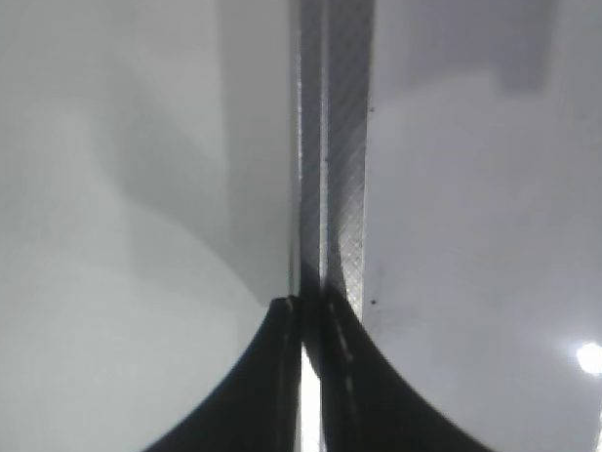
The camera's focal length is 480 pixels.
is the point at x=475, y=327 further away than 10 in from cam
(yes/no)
no
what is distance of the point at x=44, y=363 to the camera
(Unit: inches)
4.9 in
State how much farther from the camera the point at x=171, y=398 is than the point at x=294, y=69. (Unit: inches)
1.2 in
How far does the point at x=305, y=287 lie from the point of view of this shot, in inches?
4.6 in
